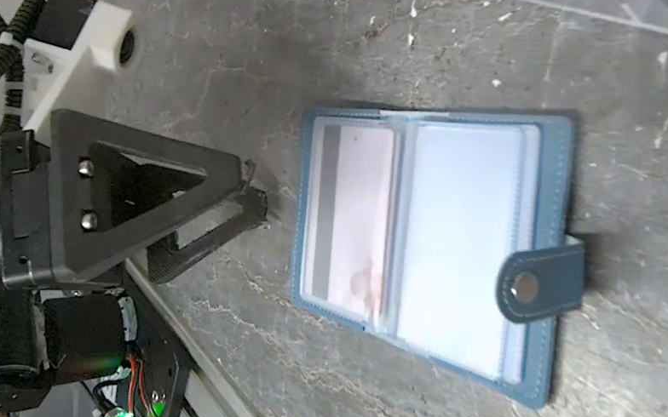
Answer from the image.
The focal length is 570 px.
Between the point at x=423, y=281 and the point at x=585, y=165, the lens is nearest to the point at x=585, y=165.
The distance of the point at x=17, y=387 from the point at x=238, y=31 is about 27.2 centimetres.
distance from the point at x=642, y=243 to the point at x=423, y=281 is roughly 9.3 centimetres
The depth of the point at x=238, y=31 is 39.2 centimetres.
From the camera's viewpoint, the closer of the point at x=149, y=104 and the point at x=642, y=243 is the point at x=642, y=243.
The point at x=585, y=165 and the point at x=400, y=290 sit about 9.9 centimetres from each other.
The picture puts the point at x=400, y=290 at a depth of 26.4 centimetres.
